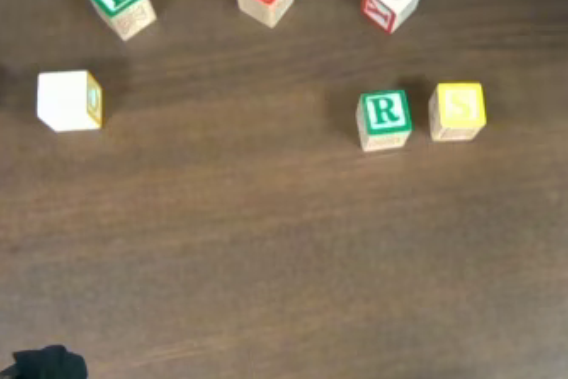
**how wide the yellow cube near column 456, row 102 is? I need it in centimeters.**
I'd say 3.6cm.

